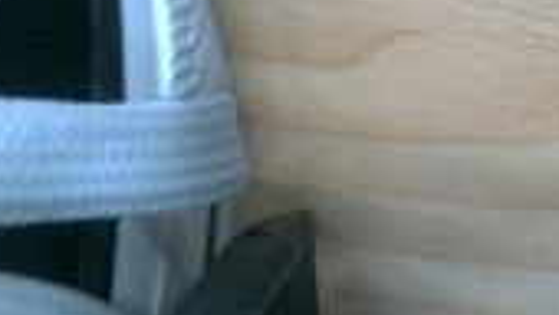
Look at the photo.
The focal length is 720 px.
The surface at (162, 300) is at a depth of 80 mm.
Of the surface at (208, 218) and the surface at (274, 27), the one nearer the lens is the surface at (208, 218).
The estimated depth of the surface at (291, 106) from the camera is 135 mm.
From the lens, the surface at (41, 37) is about 99 mm away.
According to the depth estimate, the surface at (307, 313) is 87 mm from the camera.
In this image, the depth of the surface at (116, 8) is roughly 106 mm.
